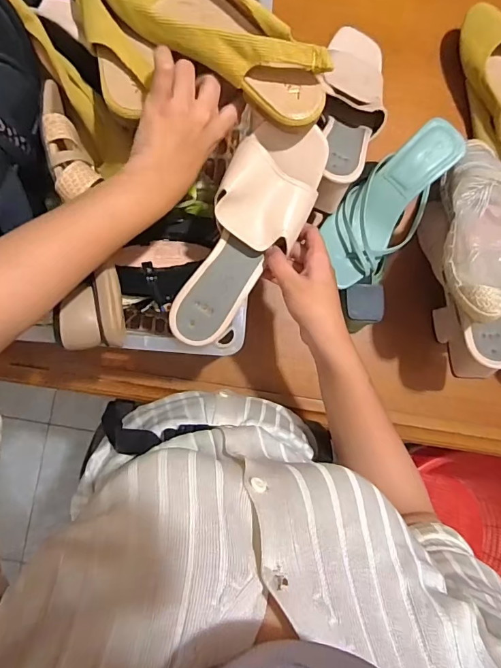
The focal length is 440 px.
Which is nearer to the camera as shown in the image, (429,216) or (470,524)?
(429,216)

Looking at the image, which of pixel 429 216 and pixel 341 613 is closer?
pixel 341 613

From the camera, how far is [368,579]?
23.8cm

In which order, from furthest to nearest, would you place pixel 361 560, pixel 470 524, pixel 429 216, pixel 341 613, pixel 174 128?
pixel 470 524, pixel 429 216, pixel 174 128, pixel 361 560, pixel 341 613

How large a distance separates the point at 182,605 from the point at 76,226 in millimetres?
268

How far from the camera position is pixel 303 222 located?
0.430m

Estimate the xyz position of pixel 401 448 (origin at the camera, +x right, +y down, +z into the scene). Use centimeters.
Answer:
(14.6, 11.1, 42.4)

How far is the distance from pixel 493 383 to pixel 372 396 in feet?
0.945

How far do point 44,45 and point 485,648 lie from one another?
0.538m

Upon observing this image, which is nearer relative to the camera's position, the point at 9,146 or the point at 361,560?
the point at 361,560

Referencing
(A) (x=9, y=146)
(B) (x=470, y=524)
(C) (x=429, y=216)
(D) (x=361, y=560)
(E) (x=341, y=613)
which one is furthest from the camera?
(B) (x=470, y=524)

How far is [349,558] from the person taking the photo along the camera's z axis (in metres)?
0.245

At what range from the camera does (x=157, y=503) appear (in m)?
0.254

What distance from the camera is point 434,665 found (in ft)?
0.695

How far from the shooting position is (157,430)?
1.431 ft

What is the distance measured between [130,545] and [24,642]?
0.191ft

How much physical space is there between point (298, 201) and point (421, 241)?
0.835 ft

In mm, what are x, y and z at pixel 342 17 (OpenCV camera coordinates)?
(137, -471, 650)

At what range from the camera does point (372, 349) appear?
0.595 meters

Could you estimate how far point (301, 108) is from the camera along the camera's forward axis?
383mm

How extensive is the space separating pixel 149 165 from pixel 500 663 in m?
0.393

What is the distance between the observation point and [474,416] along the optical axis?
0.604m

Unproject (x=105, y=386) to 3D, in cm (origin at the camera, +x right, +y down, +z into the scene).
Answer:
(-19.0, 6.9, 57.4)
